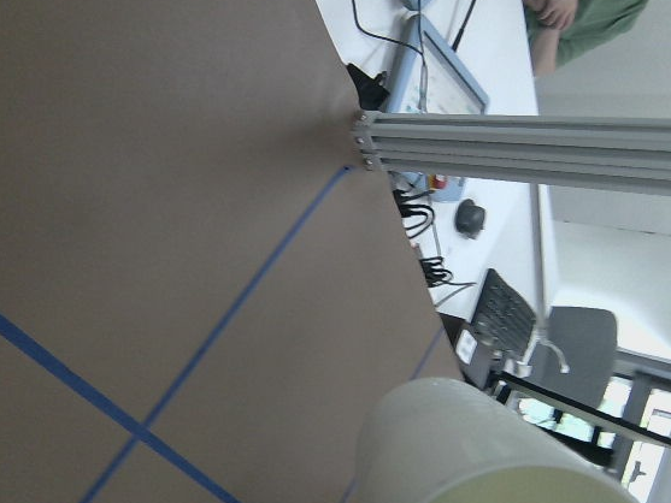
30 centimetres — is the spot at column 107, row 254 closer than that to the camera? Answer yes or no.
no

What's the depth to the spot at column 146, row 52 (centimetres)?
42.3 centimetres

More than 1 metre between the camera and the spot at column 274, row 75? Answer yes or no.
no

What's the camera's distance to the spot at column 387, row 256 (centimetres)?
78.8 centimetres

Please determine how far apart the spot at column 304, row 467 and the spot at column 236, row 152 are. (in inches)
17.1 inches

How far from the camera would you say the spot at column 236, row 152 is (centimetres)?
51.8 centimetres

